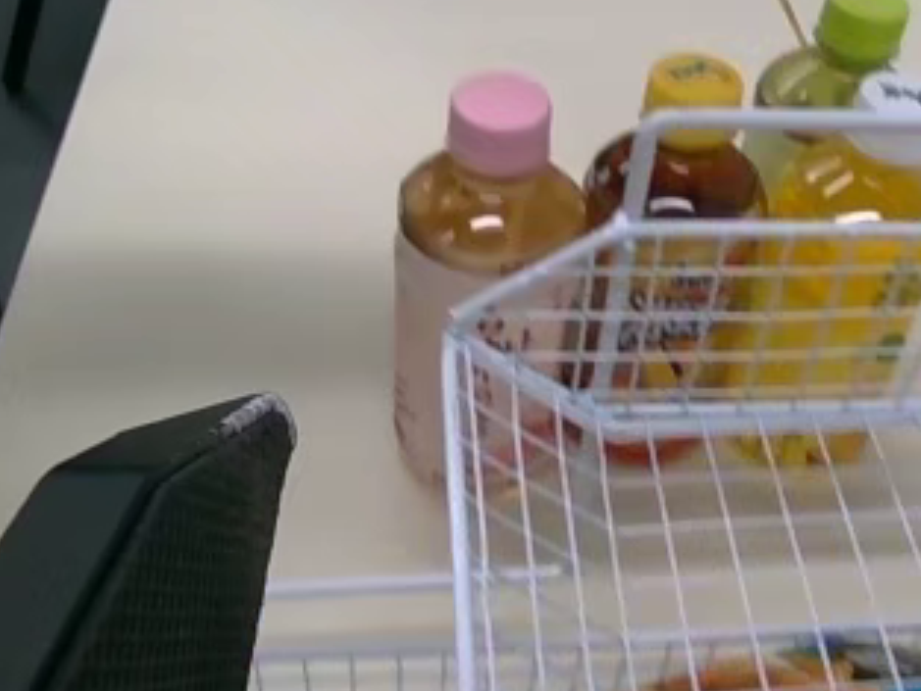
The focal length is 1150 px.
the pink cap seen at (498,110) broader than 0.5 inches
Yes
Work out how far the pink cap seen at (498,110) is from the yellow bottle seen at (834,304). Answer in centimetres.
Approx. 11.6 centimetres
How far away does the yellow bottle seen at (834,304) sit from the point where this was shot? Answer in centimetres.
Approx. 34.3 centimetres
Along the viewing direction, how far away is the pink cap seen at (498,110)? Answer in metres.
Approx. 0.343 metres
